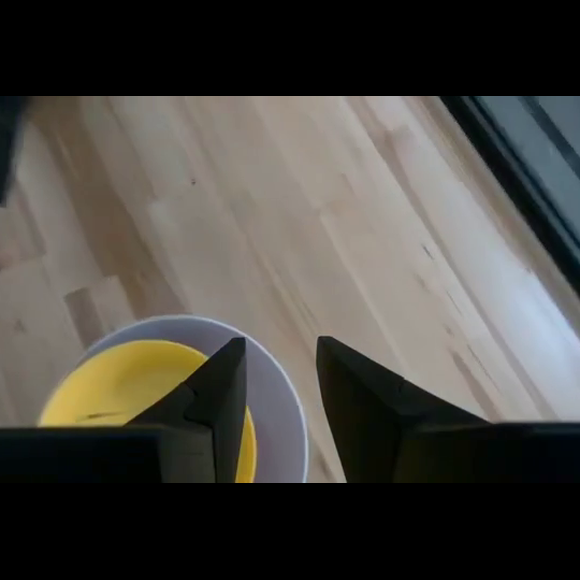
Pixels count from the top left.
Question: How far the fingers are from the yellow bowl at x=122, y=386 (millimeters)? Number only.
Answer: 147

